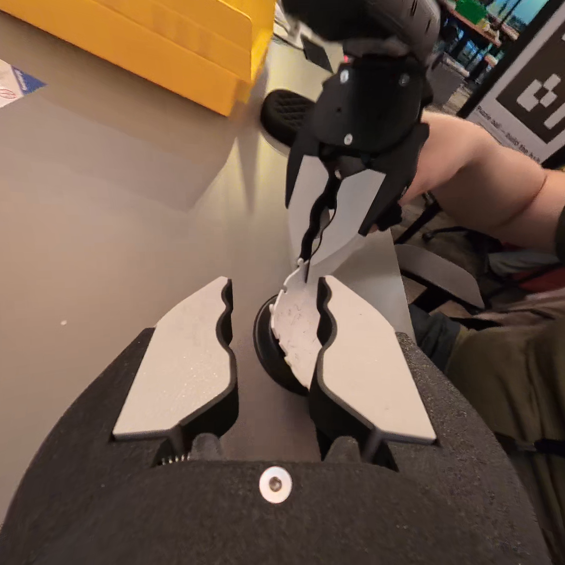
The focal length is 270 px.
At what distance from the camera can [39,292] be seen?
0.547 feet

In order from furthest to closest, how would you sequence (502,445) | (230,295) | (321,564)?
(502,445) > (230,295) > (321,564)

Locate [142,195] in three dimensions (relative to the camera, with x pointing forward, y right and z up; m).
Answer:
(0.239, -0.124, 0.075)

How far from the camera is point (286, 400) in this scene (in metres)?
0.189

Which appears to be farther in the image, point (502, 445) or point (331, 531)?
point (502, 445)

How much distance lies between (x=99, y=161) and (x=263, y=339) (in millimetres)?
212

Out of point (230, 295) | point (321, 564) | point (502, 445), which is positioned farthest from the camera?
point (502, 445)

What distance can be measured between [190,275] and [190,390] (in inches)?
6.21

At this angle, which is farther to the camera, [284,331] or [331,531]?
[284,331]

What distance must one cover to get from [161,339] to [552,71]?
81.6 centimetres

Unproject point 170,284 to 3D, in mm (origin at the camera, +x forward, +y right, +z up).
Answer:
(204, -86, -2)

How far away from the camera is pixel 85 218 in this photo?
0.205 metres

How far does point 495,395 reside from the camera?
1.058 ft

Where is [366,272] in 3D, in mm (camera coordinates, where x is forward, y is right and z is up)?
(300, 93, 9)

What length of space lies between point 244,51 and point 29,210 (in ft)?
0.835

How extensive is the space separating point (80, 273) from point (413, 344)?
0.207 metres

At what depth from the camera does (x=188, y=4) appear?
268mm

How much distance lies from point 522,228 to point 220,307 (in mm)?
454

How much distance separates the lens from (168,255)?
216 mm

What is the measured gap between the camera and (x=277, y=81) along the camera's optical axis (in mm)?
474

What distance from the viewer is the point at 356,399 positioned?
6.8 centimetres

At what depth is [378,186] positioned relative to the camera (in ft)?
0.594
